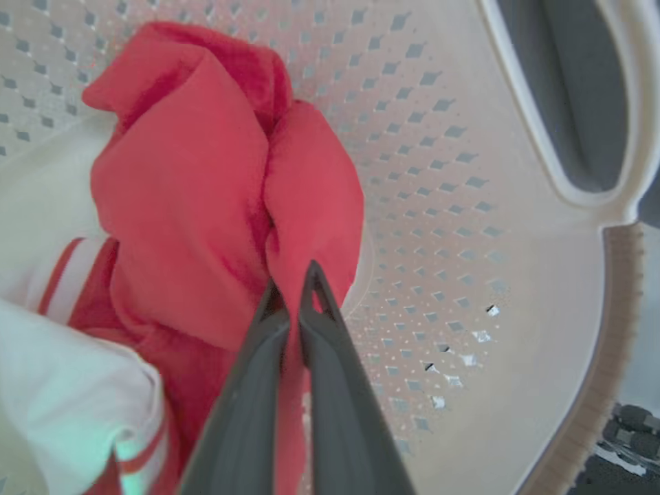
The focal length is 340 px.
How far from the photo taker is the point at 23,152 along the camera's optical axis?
0.148m

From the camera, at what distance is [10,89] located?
0.391 ft

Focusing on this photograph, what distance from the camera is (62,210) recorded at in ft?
0.549

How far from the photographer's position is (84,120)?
16.3cm

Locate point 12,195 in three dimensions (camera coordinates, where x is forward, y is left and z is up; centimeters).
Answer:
(15.3, 16.5, 2.8)

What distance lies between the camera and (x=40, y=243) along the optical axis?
0.533ft

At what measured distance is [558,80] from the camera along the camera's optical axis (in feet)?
0.936

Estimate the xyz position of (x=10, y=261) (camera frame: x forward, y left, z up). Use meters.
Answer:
(0.156, 0.170, -0.007)

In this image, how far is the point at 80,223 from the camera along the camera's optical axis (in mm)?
172

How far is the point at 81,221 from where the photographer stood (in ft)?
0.565

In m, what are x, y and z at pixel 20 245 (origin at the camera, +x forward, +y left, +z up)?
(0.158, 0.165, 0.001)

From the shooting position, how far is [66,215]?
0.552 feet
